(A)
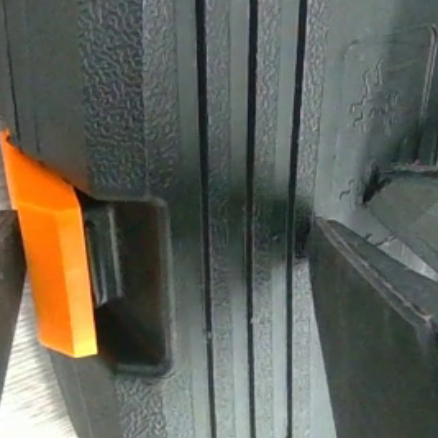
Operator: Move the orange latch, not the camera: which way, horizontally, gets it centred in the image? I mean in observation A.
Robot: right
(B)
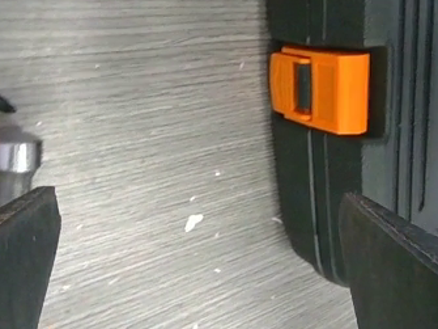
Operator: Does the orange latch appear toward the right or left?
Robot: right
